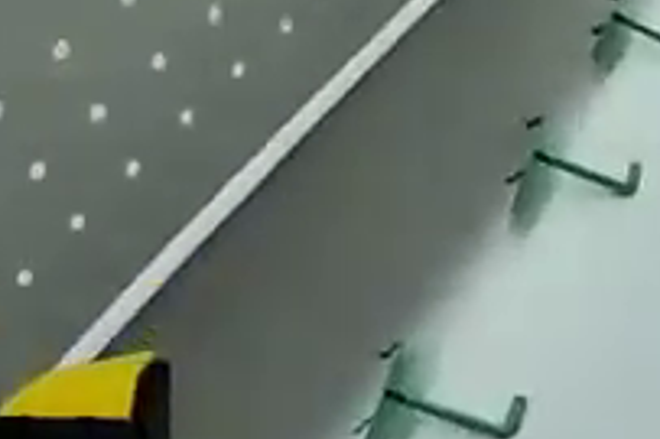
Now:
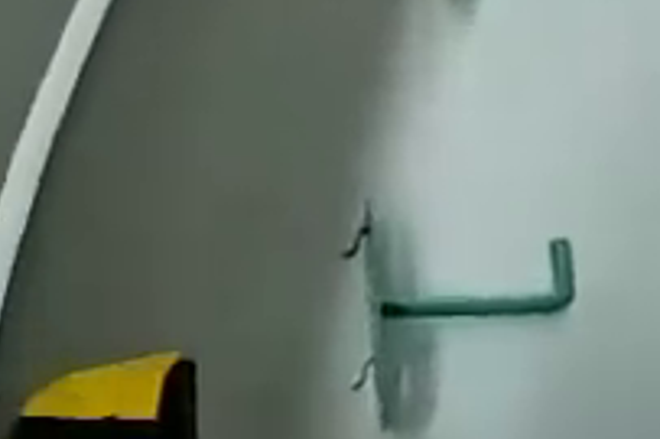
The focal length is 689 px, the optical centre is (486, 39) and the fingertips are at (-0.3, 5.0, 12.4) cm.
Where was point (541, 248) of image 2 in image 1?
[508, 398]
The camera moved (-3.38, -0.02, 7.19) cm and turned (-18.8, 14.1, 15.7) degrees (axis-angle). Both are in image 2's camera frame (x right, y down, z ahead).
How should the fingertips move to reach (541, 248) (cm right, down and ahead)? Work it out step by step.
Match in image 1: (508, 398)
Lens distortion: too large to triangulate
Estimated depth ≈ 13.9 cm
Right of the camera ≈ 1.2 cm
Down from the camera ≈ 4.4 cm
From the fingertips = (right, down, depth) - fingertips = (1.2, 4.4, 13.9) - (-0.3, 5.0, 12.4) = (1.5, -0.6, 1.5) cm
Is that point where the fingertips would close? maybe
